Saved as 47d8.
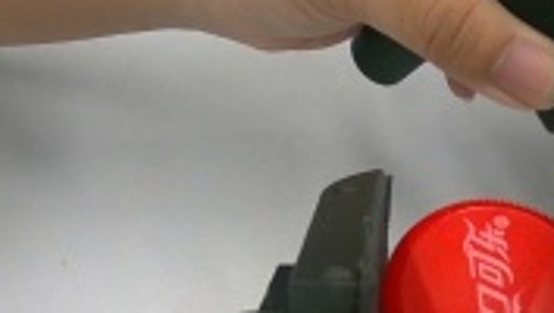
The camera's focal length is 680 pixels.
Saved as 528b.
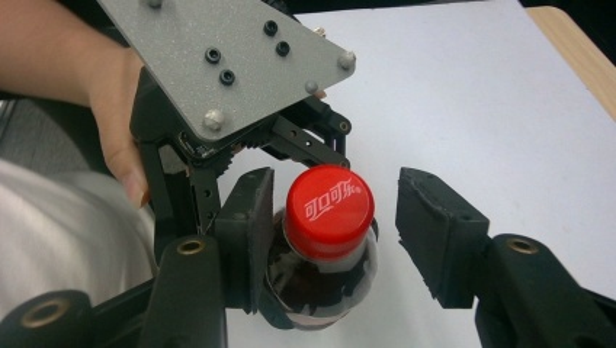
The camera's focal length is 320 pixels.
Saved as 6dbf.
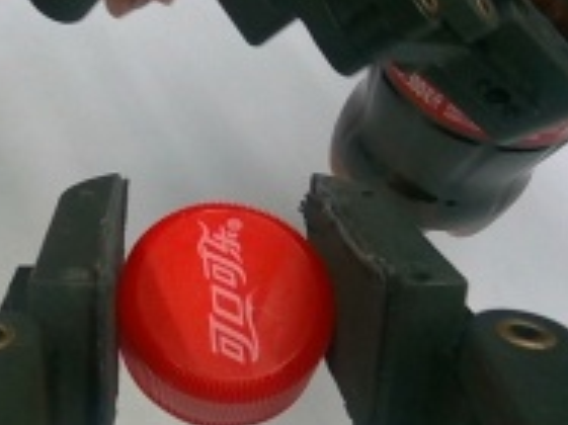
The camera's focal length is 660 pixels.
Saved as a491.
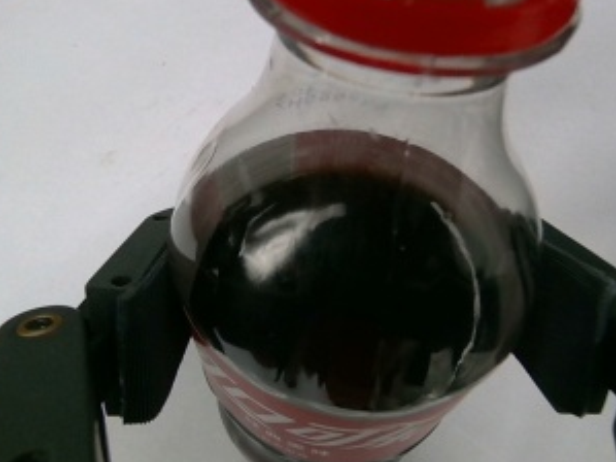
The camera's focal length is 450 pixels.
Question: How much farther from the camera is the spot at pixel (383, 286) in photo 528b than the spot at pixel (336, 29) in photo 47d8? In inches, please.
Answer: 3.8 inches.

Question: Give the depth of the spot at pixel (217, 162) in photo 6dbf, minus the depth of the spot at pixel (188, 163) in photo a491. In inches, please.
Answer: 2.2 inches.

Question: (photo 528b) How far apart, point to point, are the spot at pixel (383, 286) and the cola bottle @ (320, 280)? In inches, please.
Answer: 7.2 inches.

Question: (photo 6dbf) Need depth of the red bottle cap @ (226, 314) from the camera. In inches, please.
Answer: 3.3 inches.

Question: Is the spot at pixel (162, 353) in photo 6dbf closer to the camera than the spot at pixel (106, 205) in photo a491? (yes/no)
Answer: Yes.

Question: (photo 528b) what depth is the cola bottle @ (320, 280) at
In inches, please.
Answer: 4.8 inches.

